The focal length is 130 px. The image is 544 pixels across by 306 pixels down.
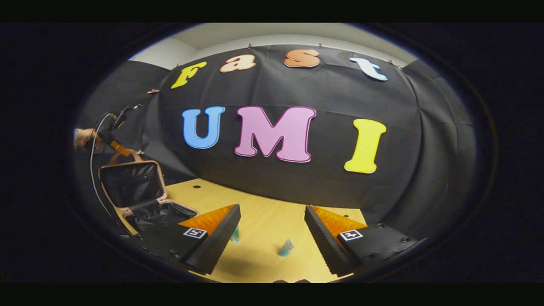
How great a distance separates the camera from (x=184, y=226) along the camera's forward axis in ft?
0.222

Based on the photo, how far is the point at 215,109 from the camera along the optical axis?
62.8 cm

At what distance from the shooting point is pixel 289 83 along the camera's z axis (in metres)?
0.507

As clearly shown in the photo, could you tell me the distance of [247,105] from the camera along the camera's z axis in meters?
0.586

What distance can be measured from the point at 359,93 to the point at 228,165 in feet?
2.799

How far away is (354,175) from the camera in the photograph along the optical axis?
53.2 centimetres

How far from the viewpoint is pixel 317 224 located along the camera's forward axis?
0.320ft

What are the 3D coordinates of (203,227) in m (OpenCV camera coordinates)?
(-0.058, 0.060, 0.081)

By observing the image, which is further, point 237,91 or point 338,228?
point 237,91

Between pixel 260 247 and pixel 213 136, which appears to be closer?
pixel 260 247

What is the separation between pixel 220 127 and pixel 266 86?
356 mm

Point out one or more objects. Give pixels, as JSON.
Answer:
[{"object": "suitcase", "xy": [140, 194]}]

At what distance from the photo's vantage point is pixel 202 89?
2.054ft

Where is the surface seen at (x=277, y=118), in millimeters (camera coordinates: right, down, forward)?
(23, -235, 568)

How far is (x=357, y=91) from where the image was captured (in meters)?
0.417

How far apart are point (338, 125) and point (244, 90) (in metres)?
0.515

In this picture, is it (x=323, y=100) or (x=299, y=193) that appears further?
(x=299, y=193)

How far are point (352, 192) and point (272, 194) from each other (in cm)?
44.2
